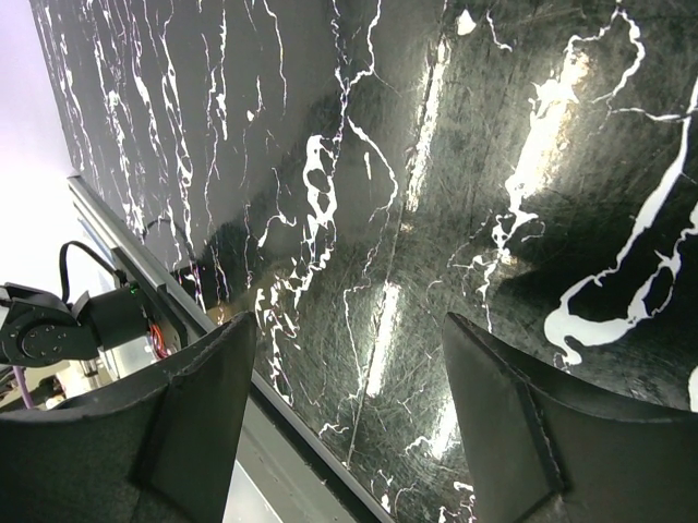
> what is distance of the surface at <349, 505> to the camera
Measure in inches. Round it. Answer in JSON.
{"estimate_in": 12}
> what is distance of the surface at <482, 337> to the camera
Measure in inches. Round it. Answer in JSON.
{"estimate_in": 5}
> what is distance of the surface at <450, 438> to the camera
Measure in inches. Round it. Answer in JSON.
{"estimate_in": 8}
